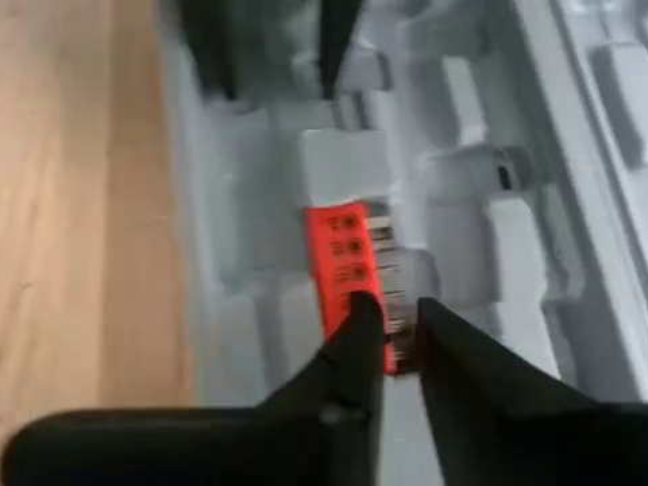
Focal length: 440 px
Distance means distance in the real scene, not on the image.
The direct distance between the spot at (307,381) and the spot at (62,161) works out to 12 cm.
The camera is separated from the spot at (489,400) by 6 cm.
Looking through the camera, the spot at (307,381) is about 6 cm away.
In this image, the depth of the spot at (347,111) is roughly 15 cm.
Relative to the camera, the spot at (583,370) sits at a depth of 13 cm.
